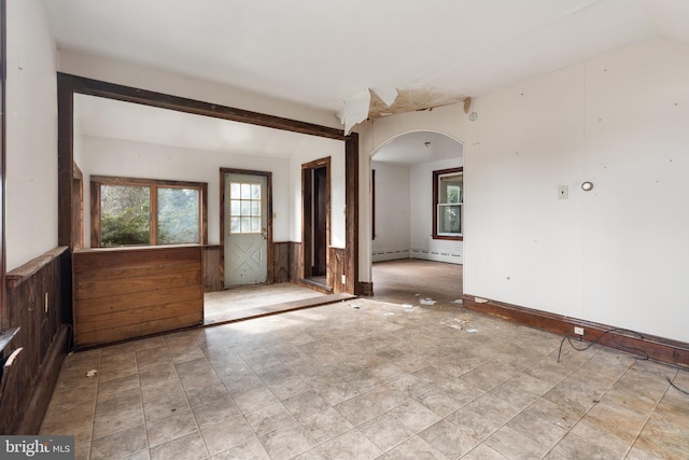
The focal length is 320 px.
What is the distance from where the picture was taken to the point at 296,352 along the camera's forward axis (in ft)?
9.21

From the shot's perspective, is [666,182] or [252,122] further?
[252,122]

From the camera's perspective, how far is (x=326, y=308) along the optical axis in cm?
425

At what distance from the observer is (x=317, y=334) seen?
327 centimetres

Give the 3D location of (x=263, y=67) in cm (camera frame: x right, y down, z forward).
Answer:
(-81, -163, 318)

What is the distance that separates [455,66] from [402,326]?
8.99 ft

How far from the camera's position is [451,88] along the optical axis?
3.67 meters

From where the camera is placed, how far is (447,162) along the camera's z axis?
27.8 feet

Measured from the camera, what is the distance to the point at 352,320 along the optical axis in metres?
3.73

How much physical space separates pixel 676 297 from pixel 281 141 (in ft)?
17.7

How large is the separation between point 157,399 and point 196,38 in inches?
109

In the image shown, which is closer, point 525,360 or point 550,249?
point 525,360

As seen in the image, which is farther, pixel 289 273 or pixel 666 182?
pixel 289 273

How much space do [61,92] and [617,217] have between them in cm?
505

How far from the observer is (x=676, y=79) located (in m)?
2.55

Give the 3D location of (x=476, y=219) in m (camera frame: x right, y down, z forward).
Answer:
(1.66, -0.14, 4.00)

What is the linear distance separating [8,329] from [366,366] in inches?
82.9

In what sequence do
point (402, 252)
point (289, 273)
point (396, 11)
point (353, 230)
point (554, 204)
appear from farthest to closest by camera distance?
point (402, 252)
point (289, 273)
point (353, 230)
point (554, 204)
point (396, 11)

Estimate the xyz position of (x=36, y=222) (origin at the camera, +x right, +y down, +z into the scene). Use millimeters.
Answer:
(-1992, -49, 2051)

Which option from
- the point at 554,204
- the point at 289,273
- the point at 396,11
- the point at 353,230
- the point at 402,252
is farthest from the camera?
the point at 402,252

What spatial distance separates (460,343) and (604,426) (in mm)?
1264

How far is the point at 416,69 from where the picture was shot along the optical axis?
10.6ft

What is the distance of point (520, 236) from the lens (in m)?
3.58
